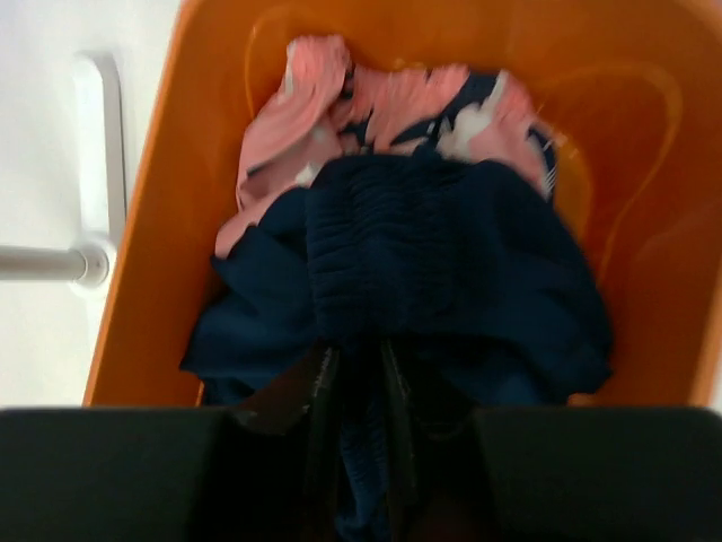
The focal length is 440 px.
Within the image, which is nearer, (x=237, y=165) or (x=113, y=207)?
(x=237, y=165)

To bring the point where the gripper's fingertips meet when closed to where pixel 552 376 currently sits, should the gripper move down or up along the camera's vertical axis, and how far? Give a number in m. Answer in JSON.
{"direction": "down", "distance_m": 0.024}

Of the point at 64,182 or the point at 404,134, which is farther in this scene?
the point at 64,182

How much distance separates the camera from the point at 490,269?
153mm

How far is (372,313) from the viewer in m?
0.132

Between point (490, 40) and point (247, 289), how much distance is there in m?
0.201

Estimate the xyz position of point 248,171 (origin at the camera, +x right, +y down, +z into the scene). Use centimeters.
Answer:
(-7.4, -6.6, 27.9)

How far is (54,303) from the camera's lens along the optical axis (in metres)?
0.399

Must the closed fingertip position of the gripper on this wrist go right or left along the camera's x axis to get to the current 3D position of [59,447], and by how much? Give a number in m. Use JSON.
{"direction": "left", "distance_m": 0.021}

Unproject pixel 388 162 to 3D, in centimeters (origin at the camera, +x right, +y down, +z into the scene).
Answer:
(0.9, -4.2, 16.4)

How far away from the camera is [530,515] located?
0.036 meters

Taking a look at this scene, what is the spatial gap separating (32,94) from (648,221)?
51.5cm

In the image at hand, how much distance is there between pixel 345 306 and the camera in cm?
13.1

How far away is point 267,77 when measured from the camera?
280mm

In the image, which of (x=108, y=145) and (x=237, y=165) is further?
(x=108, y=145)

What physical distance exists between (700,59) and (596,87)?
0.210 ft

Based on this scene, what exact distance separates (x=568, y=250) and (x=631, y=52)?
118 millimetres

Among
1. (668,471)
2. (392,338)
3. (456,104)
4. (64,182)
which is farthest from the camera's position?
(64,182)

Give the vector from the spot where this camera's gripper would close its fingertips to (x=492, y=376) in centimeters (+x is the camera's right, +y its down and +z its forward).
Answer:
(5.3, 2.1, 2.8)

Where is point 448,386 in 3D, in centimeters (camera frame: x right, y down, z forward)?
(1.7, 2.3, 9.0)

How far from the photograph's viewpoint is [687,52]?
0.647 ft

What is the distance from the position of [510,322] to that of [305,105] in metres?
0.185

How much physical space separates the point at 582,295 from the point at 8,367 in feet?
1.576

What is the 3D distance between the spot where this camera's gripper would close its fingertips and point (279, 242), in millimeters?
64

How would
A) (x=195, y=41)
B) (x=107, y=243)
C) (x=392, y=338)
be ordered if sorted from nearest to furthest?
1. (x=392, y=338)
2. (x=195, y=41)
3. (x=107, y=243)

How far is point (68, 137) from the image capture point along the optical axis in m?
0.402

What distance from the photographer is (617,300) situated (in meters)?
0.255
